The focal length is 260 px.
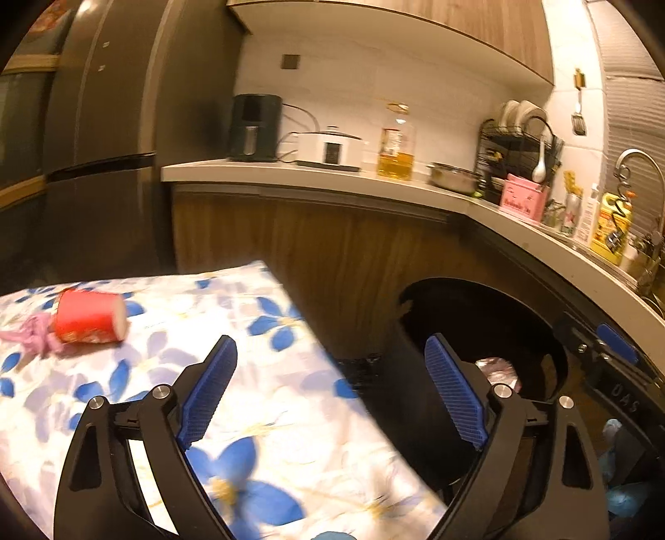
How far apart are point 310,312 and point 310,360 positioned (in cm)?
61.9

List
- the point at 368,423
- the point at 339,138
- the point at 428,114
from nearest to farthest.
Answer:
the point at 368,423
the point at 339,138
the point at 428,114

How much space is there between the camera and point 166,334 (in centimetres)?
24.5

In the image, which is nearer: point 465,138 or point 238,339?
point 238,339

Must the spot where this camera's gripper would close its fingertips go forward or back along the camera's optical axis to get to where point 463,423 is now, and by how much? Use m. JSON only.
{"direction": "back", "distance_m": 0.063}

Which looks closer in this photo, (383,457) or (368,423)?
(383,457)

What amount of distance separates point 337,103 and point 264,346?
1187mm

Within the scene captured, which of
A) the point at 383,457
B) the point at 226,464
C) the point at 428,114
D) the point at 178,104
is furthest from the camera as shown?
the point at 428,114

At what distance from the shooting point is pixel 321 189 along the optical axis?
0.700 m

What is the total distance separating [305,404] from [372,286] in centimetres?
65.6

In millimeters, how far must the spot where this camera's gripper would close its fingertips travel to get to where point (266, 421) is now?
122

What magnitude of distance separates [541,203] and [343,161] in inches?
28.16

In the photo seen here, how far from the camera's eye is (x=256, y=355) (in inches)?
10.27

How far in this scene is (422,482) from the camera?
0.514ft

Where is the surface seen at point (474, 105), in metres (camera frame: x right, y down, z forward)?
(0.771, -0.898, 1.013)

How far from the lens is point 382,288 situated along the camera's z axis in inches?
33.54

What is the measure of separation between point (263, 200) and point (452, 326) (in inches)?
24.07

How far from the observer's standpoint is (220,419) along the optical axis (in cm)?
17.5

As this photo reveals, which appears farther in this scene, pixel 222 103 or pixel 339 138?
pixel 222 103

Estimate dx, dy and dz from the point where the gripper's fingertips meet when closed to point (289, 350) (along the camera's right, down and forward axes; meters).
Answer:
(-0.047, 0.055, 0.149)

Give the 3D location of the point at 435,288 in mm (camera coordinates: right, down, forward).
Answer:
(141, 22, 327)

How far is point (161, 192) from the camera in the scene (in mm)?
676

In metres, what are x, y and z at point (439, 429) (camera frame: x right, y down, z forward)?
(0.092, 0.134, 0.175)

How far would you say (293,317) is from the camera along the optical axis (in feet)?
1.101

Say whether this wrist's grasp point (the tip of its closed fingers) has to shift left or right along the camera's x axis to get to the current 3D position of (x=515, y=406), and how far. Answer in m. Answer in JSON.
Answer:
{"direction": "right", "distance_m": 0.058}

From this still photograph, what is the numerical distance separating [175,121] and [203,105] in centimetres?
21.7

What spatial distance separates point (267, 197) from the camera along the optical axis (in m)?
0.720
